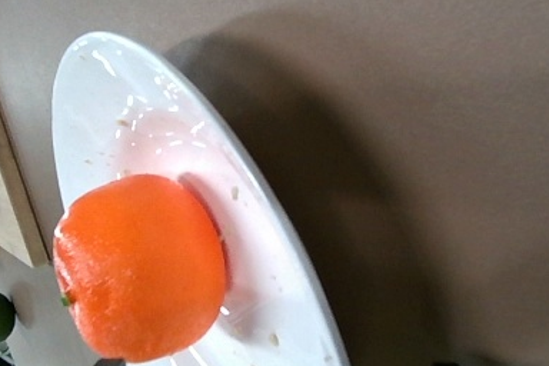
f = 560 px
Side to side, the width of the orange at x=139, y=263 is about 2.4 inches.
